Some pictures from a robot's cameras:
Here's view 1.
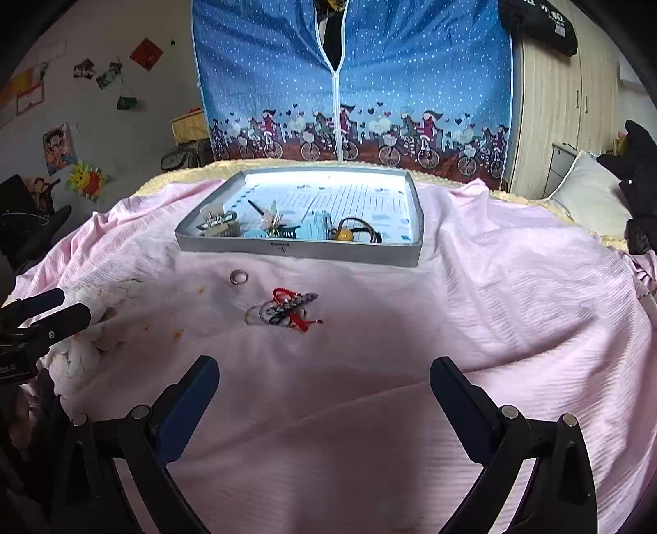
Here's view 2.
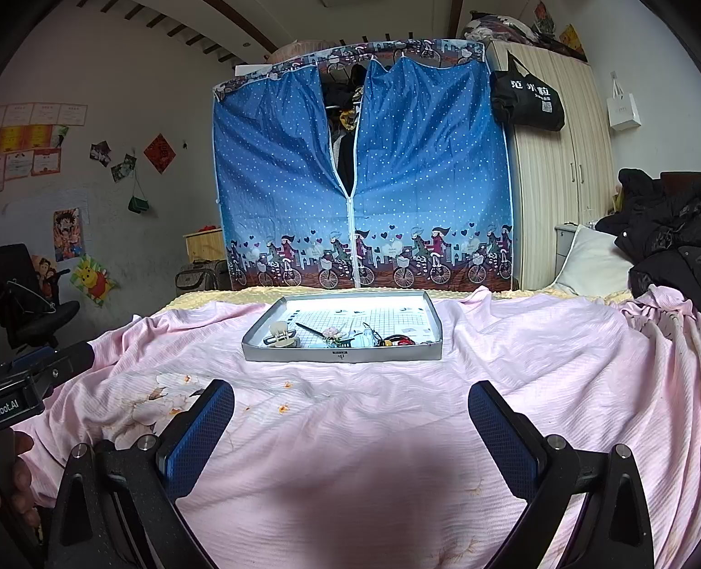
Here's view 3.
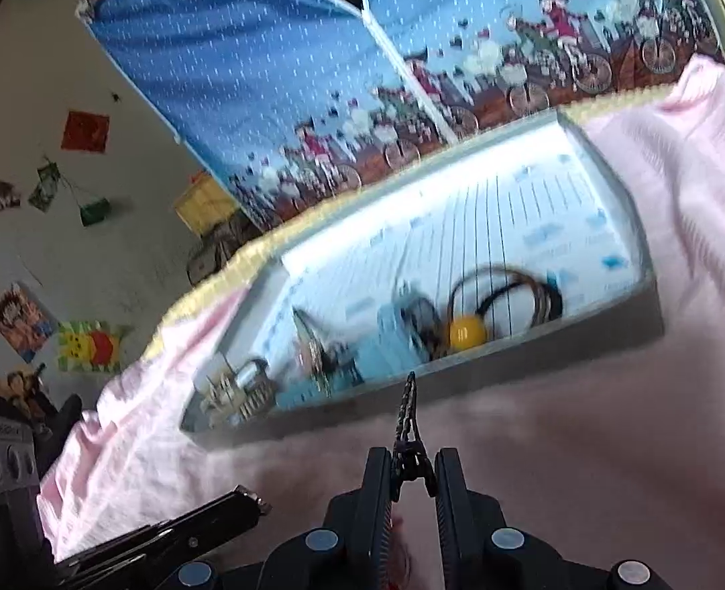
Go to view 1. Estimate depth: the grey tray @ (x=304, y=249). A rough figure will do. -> Maybe 0.29 m.
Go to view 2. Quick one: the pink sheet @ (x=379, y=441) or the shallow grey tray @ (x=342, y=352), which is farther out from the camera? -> That would be the shallow grey tray.
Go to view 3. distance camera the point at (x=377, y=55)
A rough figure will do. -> It's 0.90 m away.
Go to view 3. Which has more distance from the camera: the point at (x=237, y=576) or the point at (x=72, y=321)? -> The point at (x=72, y=321) is farther.
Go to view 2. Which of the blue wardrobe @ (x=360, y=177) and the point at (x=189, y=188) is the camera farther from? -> The point at (x=189, y=188), by depth.
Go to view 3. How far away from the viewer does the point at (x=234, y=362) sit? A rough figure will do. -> That's 0.38 m.
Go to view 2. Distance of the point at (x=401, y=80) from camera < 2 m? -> Yes.
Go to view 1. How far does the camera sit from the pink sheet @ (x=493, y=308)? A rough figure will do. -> Estimated at 0.21 m.
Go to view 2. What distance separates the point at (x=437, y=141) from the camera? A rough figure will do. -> About 1.13 m from the camera.
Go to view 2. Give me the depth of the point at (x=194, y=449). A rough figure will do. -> The camera is 0.07 m from the point at (x=194, y=449).
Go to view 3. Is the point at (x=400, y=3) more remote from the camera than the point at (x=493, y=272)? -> Yes.
